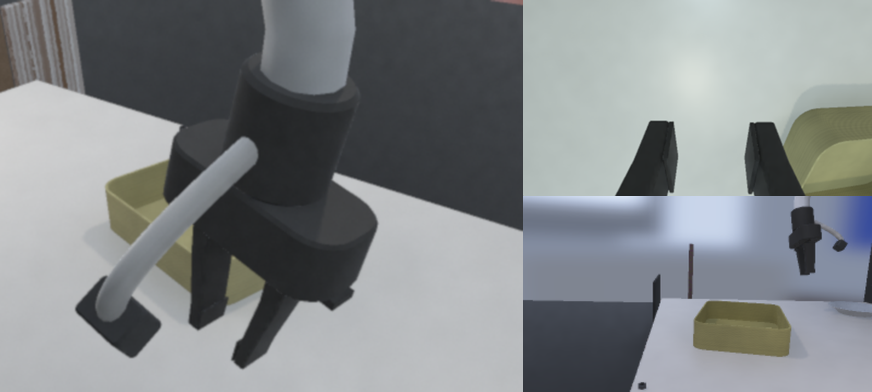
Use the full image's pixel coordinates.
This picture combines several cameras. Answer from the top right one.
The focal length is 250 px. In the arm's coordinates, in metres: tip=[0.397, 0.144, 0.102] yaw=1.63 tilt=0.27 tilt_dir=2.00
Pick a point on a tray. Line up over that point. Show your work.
Tray: at (870, 162)
Spot straight below the gripper: (677, 29)
Error right in the picture ≈ 0.270 m
Error up in the picture ≈ -0.243 m
Picture right, in the arm's axes = (cos(yaw), sin(yaw)) = (cos(1.63), sin(1.63)) = (-0.059, 0.998)
Picture up, in the arm's axes = (-sin(yaw), cos(yaw)) = (-0.998, -0.059)
Move = error right × picture right + error up × picture up = 0.270 × (-0.059, 0.998) + (-0.243) × (-0.998, -0.059) = (0.227, 0.284) m
Goal = tip + move = (0.397, 0.144) + (0.227, 0.284) = (0.624, 0.428) m
Distance to move = √(0.227² + 0.284²) = 0.364 m
Lined up to begin with (within 0.02 m)? 0.364 ≥ 0.02, so no
